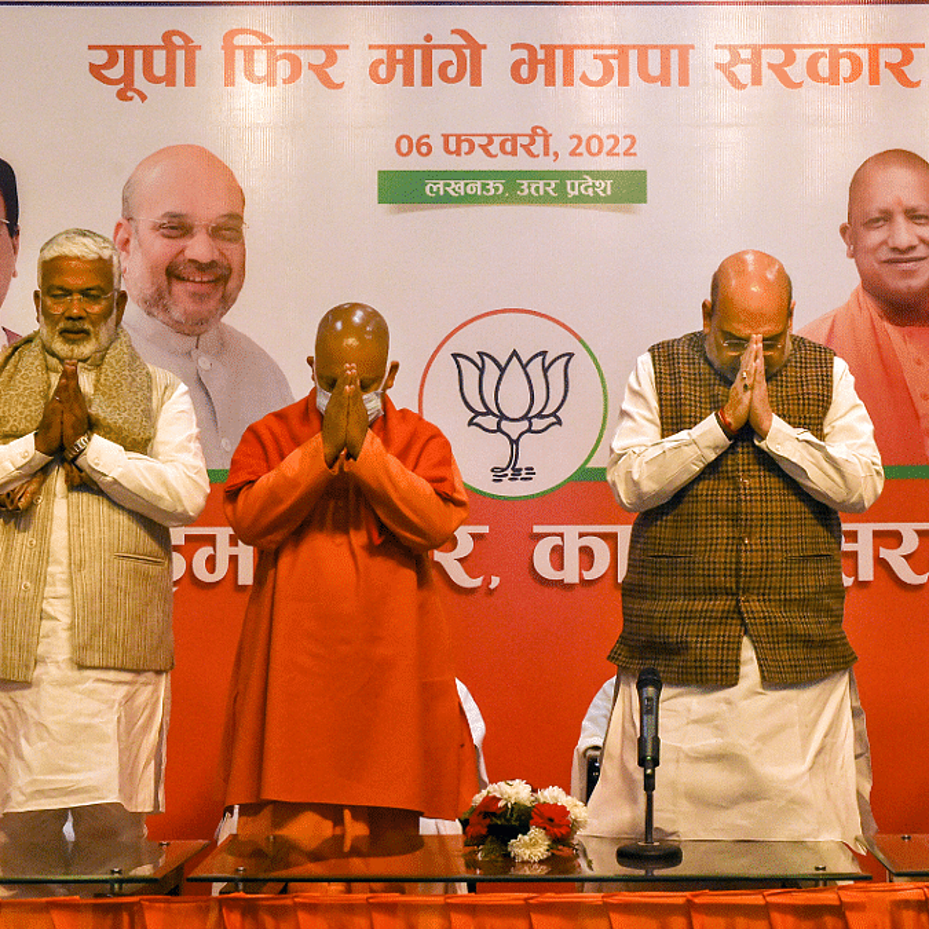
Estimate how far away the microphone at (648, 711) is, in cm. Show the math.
Edges: (649, 666), (649, 768)
Real size across the line of sight ≈ 21.1 cm
Size in pixels = 768 - 666 = 102 px
Focal length ≈ 1490 px
Distance from the camera = focal length * real size / size in pixels = 1490 * 21.1 / 102 = 308.2 cm
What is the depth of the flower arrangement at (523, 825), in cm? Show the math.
Edges: (461, 814), (583, 827)
Real size across the line of sight ≈ 25.3 cm
Size in pixels = sqrt((583 - 461)^2 + (827 - 814)^2) = 123 px
Distance from the camera = focal length * real size / size in pixels = 1490 * 25.3 / 123 = 306.5 cm
